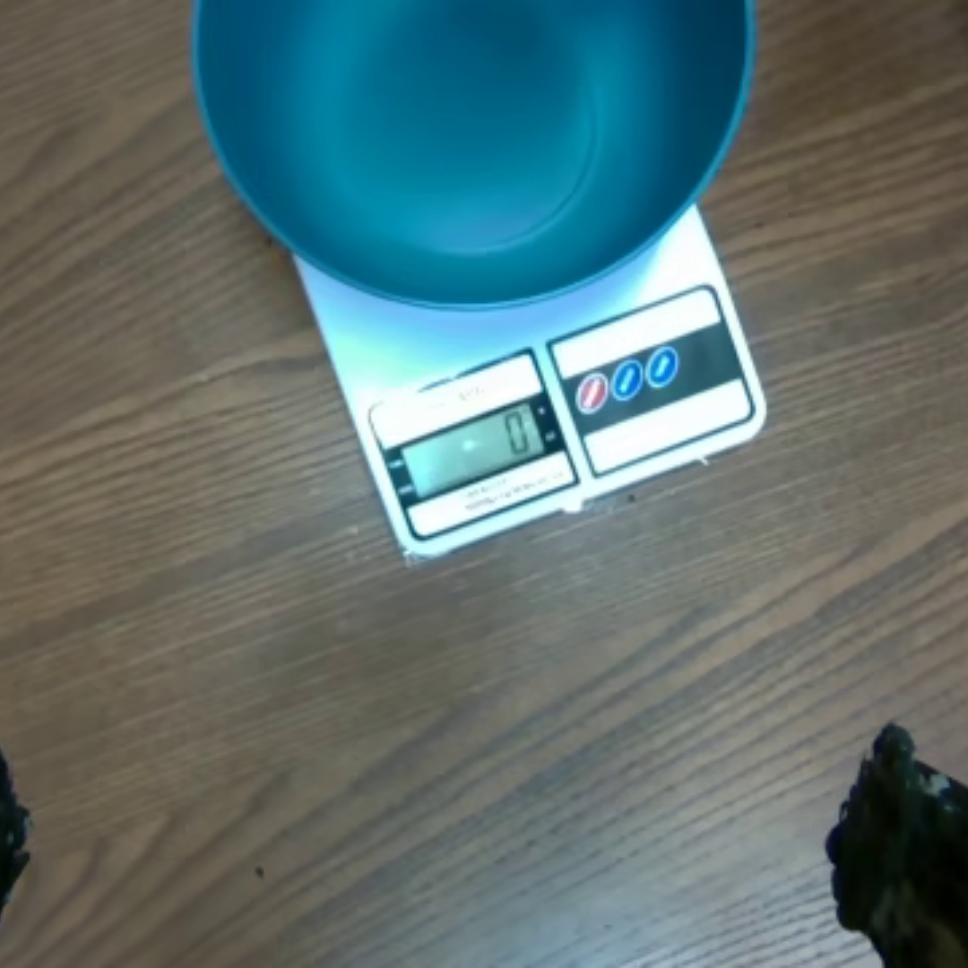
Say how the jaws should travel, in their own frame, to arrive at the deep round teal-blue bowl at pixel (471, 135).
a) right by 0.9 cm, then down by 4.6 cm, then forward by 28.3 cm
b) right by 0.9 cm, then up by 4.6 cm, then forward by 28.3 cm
b
